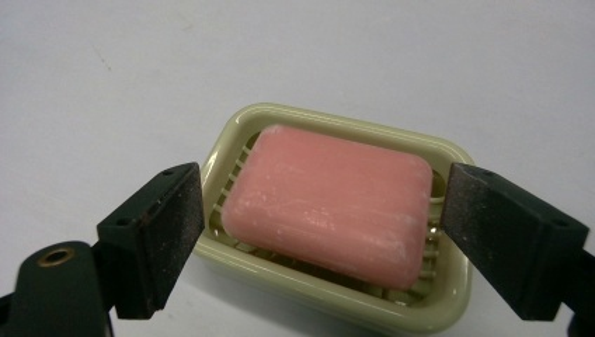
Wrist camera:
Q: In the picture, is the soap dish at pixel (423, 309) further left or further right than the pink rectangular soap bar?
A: right
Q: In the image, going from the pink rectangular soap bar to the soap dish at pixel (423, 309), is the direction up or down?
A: down
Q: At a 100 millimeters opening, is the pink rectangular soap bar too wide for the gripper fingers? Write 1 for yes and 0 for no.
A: 0
